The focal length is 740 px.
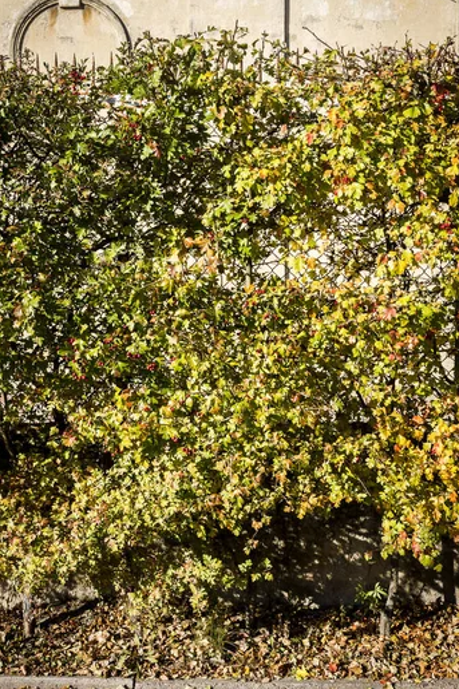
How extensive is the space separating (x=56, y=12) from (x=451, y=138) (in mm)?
9696

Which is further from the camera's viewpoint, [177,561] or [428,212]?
[177,561]

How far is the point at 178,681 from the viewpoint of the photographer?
4868 millimetres

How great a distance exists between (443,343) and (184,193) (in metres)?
2.09

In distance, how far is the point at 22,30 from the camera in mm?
12106

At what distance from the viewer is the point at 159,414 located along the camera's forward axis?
4.78 m

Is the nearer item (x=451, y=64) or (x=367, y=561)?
(x=451, y=64)

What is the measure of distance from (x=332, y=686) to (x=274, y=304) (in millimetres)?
2490

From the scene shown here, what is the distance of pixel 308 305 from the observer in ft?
15.4

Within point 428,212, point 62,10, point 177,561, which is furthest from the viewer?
point 62,10

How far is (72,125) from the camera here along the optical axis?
500 cm

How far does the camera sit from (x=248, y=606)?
5489 millimetres

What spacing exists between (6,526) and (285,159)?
320cm

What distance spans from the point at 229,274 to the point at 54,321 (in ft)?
4.18

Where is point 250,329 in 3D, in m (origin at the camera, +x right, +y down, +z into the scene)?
(0.14, -0.10, 4.85)

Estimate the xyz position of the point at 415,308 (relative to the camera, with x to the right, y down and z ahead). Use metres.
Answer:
(1.10, -0.21, 4.40)

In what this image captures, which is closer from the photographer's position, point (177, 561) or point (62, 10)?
point (177, 561)

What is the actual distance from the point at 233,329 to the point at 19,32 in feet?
31.1

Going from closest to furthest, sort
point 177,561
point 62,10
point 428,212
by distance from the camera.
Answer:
point 428,212
point 177,561
point 62,10

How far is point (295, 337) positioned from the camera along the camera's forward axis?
4.60 meters

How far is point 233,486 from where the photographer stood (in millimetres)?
4798

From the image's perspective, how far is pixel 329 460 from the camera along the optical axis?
4.78 metres

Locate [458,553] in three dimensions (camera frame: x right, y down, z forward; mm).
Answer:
(1744, 1591, 5659)
